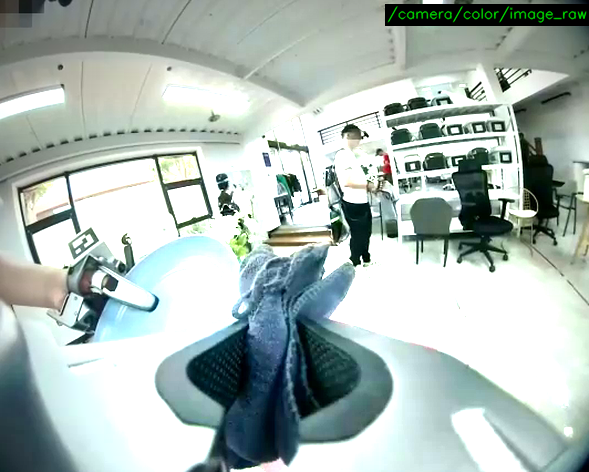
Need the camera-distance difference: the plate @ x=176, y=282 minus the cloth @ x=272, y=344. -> Around 0.102 m, I think.
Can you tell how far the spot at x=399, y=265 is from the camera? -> Looks like 1.869 m.
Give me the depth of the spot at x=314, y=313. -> 0.099 m.
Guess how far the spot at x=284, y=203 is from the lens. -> It's about 5.046 m away.
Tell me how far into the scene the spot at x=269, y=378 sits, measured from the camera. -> 0.078 m.
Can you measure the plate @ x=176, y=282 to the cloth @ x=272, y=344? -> They're about 0.176 m apart.
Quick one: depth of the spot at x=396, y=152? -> The depth is 2.132 m.
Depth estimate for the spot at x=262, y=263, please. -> I'd say 0.106 m.
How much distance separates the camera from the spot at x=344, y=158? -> That's 1.577 m.
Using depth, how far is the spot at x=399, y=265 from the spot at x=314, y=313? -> I get 2.191 m.
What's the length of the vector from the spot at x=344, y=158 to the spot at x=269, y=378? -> The distance is about 1.802 m.
